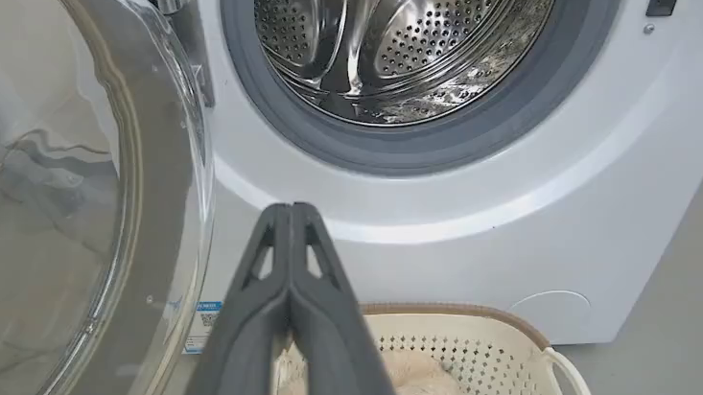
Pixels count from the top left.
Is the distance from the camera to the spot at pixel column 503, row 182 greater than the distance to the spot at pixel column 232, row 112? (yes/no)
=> Yes
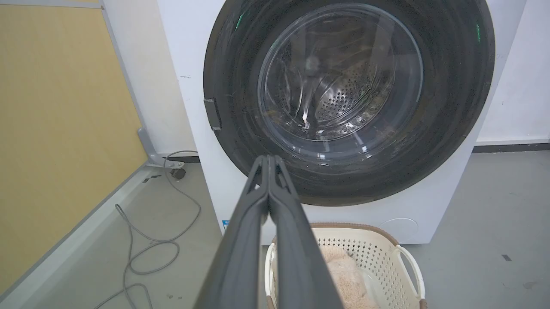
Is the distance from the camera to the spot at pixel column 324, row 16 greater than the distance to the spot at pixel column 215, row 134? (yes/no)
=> No
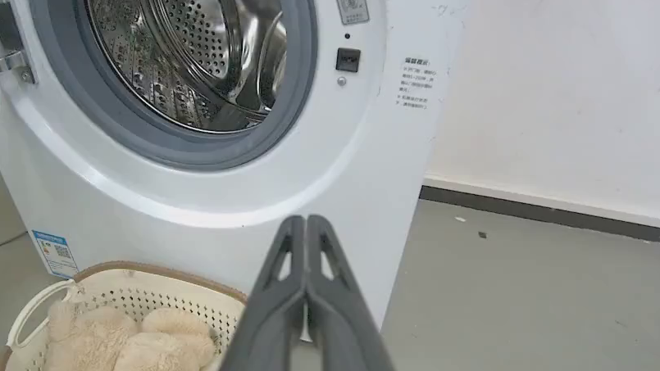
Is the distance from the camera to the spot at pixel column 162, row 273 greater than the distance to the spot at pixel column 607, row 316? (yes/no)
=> No
